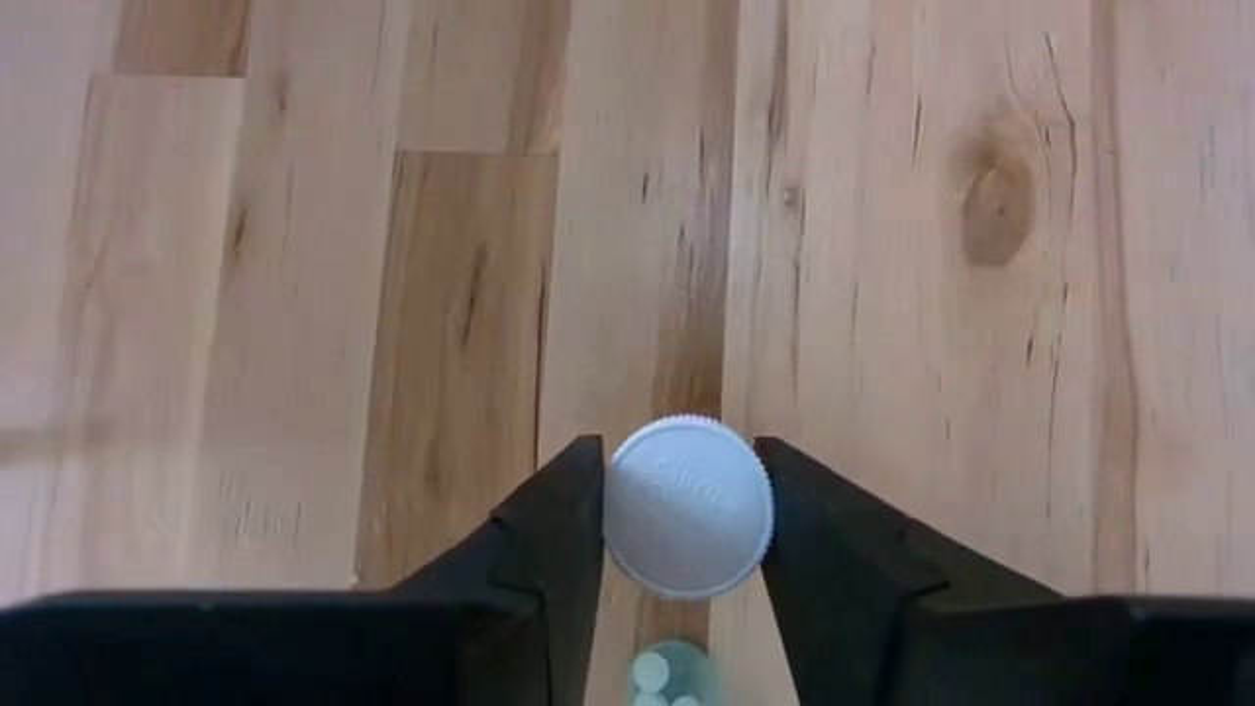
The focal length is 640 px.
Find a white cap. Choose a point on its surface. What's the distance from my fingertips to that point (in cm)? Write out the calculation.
Where the fingertips would meet: pixel (690, 468), depth: about 11.0 cm
White cap: pixel (691, 512), depth: about 8.8 cm
Forward = object depth - fingertip depth = 8.8 - 11.0 = -2.2 cm
Right of the fingertips: about -0.2 cm
Down from the fingertips: about 0.2 cm
Straight-line distance = sqrt(forward^2 + right^2 + down^2) = sqrt((-2.2)^2 + (-0.2)^2 + 0.2^2) = 2.2 cm
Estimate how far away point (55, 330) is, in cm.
16.5
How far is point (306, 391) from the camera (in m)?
0.16
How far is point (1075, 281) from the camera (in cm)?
15.2
